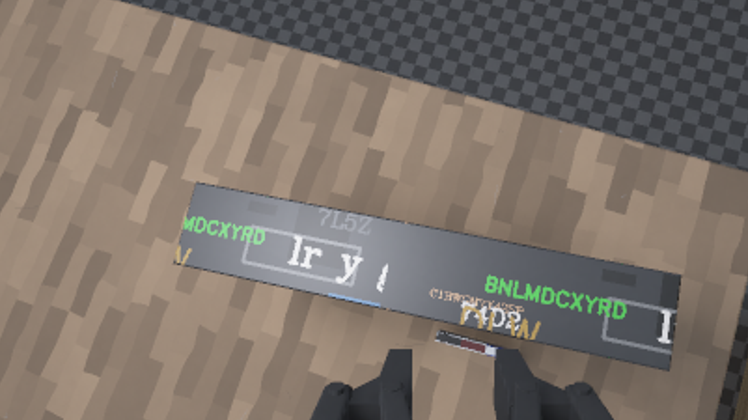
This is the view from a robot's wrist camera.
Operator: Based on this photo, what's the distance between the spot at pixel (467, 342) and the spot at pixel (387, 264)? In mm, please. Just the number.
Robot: 152
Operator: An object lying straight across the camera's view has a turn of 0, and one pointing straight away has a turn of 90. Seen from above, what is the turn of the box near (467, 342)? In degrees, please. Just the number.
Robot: 15
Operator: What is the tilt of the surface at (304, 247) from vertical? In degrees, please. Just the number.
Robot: 90
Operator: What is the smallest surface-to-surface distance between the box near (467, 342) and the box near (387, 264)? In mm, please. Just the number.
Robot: 13
